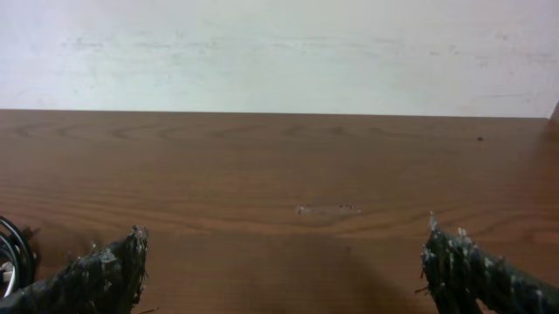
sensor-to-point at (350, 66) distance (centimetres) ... 56.4
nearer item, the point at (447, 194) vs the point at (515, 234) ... point at (515, 234)
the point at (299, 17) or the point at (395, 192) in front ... point at (395, 192)
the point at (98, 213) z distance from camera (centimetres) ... 34.9
